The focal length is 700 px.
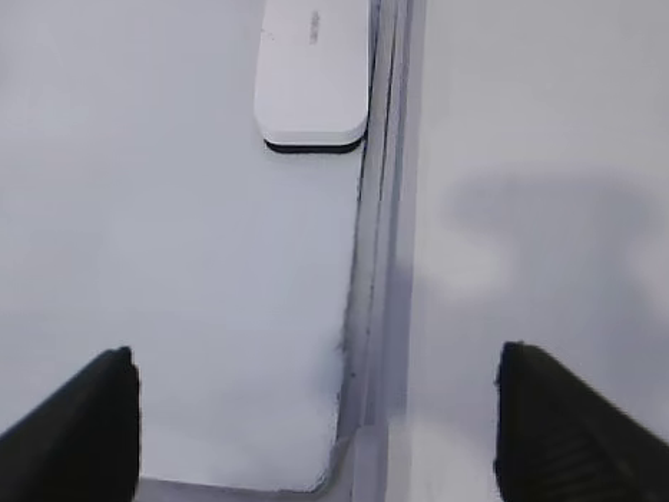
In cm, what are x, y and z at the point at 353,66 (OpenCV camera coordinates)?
(1.0, -10.2, 38.7)

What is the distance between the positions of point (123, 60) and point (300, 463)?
10.76 inches

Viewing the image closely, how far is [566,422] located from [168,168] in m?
0.325

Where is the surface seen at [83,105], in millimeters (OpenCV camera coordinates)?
(-148, -86, 414)

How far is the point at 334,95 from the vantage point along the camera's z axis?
37.7cm

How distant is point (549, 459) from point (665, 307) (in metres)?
0.275

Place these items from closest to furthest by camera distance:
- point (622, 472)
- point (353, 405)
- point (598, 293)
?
1. point (622, 472)
2. point (353, 405)
3. point (598, 293)

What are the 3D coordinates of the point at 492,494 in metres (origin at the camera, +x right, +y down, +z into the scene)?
(0.066, 0.102, 0.298)

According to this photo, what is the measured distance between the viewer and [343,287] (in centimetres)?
34.0

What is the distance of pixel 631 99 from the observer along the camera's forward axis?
0.413 meters

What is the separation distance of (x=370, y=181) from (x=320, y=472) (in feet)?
0.513

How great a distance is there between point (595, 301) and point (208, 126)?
0.749 ft

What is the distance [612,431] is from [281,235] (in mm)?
279

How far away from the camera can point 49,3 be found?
0.461m

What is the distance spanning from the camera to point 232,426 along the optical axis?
0.305 m

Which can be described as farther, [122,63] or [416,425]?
[122,63]

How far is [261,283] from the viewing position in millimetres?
345

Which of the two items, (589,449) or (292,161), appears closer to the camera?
(589,449)

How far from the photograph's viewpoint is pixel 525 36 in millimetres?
443

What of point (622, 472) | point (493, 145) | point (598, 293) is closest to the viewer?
point (622, 472)

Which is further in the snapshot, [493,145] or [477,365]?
[493,145]

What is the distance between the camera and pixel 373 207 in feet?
1.210

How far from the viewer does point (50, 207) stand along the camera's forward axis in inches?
14.74
